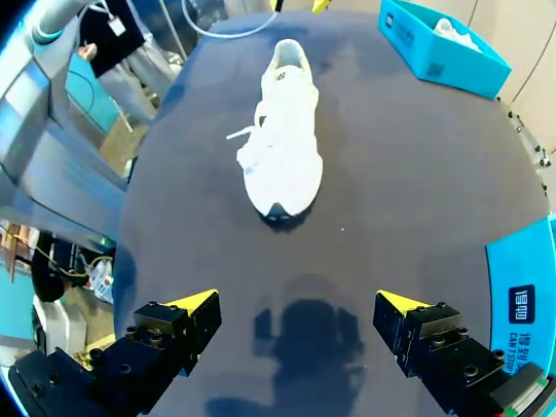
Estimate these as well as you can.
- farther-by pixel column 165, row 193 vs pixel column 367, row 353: 13.2 cm.
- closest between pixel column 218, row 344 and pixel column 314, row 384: Pixel column 314, row 384.
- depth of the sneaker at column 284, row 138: 25.0 cm.
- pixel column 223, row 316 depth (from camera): 25.6 cm.
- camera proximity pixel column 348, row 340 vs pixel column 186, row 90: Pixel column 348, row 340.
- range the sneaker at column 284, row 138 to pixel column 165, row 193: 23.0 cm.
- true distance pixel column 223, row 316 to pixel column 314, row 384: 15.1 cm.
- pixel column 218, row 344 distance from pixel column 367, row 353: 19.6 cm.
